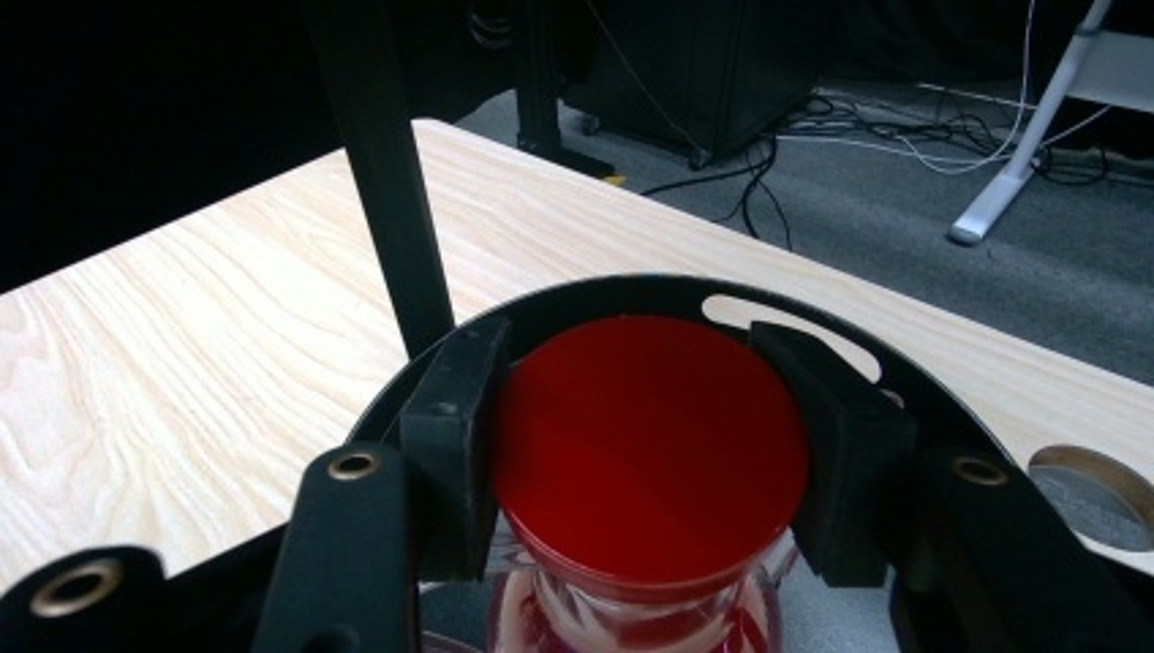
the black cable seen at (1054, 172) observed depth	167 cm
